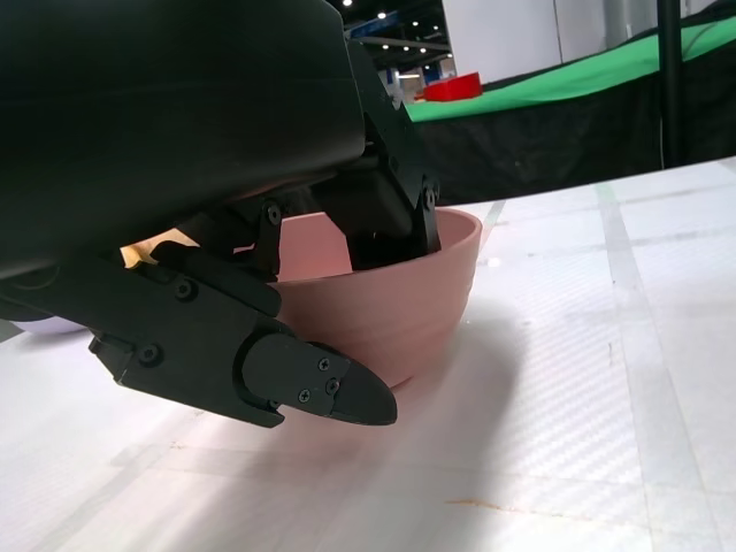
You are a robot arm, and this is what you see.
(1) whats closer to the camera the spot at pixel x=575, y=347 or the bowl at x=391, y=299
Solution: The bowl at x=391, y=299
(2) Next: the spot at pixel x=518, y=359 or the spot at pixel x=315, y=367, which is closer to the camera?
Solution: The spot at pixel x=315, y=367
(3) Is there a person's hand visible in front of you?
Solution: No, there is no person's hand in view.
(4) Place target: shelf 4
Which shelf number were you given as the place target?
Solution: Shelf 4
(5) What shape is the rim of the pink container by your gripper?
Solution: Round
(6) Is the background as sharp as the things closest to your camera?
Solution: No, the background looks softer and blurrier than the nearby gripper.
(7) What is the Euclidean distance between the spot at pixel x=315, y=367 and the bowl at x=391, y=299? Roughly is fine.
Solution: About 3 centimeters
